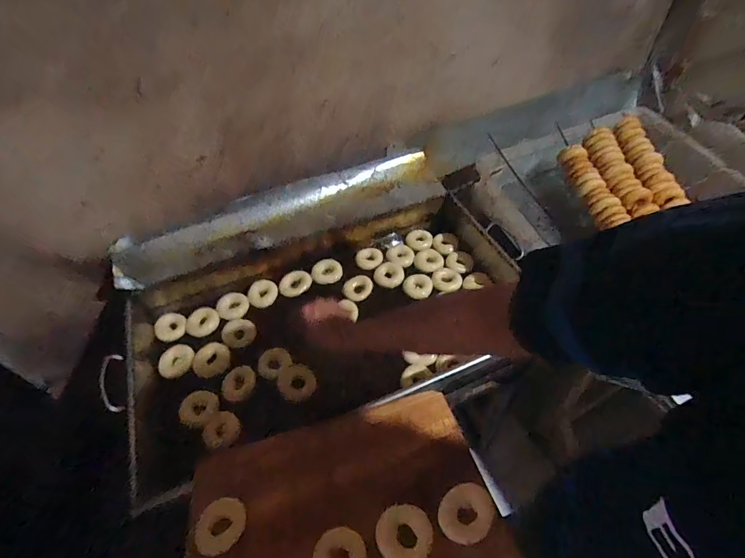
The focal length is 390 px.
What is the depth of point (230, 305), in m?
0.941
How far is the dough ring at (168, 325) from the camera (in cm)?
92.1
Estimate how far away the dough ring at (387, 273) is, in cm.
101.8
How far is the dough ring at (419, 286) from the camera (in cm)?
98.7
